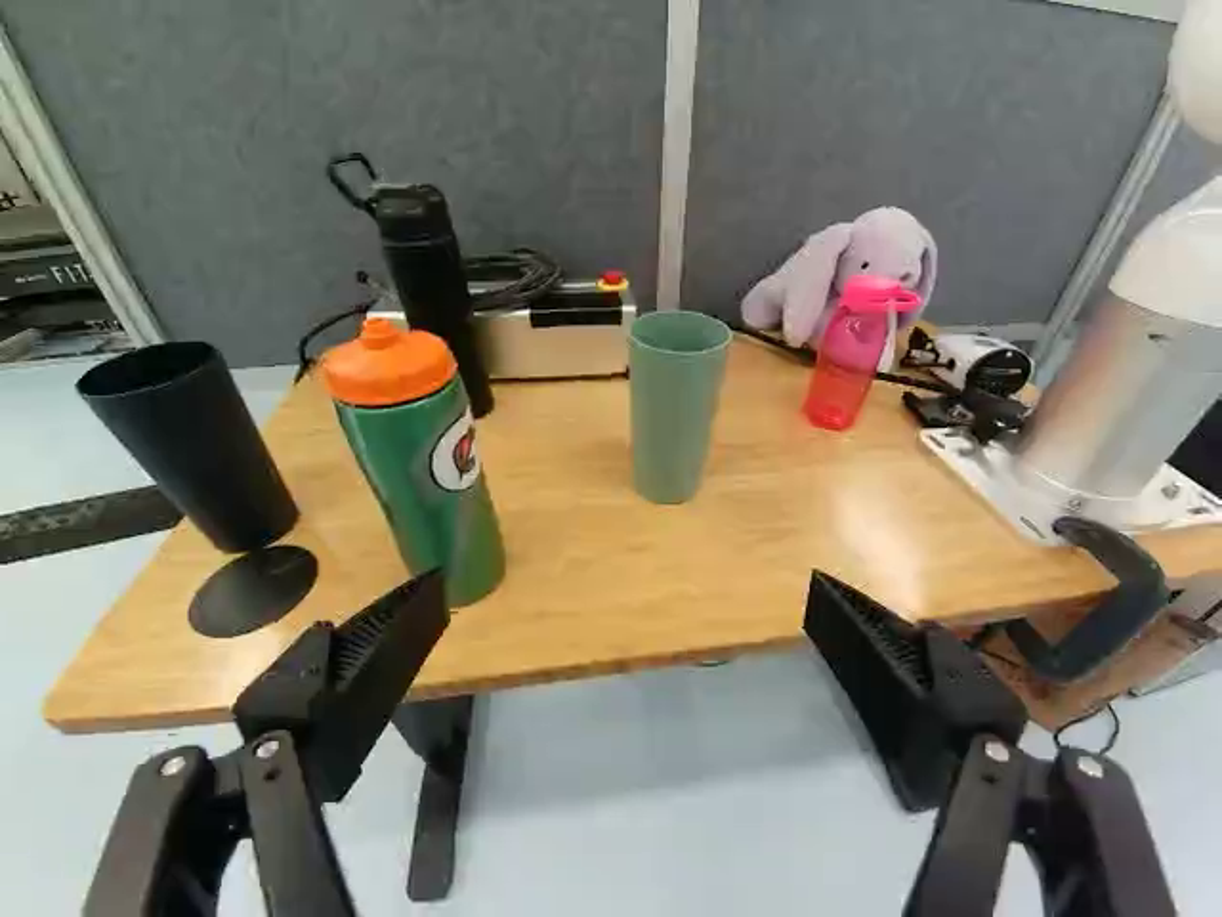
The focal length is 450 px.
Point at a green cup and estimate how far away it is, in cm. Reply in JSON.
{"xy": [680, 405], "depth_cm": 38.8}
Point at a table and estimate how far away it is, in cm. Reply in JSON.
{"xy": [764, 556], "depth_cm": 41.7}
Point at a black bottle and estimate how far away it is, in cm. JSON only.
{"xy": [430, 287], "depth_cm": 48.1}
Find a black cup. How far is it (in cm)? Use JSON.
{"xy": [189, 444], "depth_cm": 33.6}
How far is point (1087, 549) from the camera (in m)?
0.405
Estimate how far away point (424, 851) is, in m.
0.754
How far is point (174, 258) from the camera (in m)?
0.680
